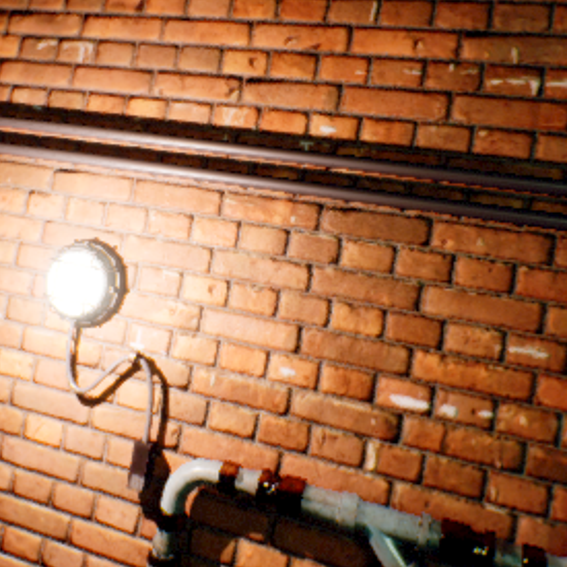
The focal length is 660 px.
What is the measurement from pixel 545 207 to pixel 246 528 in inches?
48.9

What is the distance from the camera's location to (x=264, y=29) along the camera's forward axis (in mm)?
2031

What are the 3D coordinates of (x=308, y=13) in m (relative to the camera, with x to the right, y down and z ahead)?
(0.07, -0.85, 2.00)

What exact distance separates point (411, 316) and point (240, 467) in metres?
0.65

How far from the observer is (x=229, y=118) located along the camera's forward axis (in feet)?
6.72

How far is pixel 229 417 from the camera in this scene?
203 cm

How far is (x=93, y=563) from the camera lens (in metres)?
2.11

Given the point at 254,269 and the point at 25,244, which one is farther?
the point at 25,244

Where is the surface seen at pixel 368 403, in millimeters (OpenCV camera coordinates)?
(227, 325, 1941)

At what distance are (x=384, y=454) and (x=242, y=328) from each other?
53cm

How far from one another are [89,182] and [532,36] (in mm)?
1424

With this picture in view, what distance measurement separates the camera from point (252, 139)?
6.66 feet

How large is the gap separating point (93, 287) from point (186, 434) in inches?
21.0

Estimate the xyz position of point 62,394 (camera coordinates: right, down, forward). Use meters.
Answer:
(-0.73, 0.36, 2.15)

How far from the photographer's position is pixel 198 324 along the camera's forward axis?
2053mm

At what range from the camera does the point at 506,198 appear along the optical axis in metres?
1.87

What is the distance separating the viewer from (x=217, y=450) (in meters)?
2.03

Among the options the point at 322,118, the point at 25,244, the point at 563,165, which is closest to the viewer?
the point at 563,165

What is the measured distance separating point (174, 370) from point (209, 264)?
345 mm

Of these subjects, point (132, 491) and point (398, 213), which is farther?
point (132, 491)

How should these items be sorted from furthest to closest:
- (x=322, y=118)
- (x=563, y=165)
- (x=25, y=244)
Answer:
(x=25, y=244)
(x=322, y=118)
(x=563, y=165)

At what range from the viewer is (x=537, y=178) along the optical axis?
5.96 ft
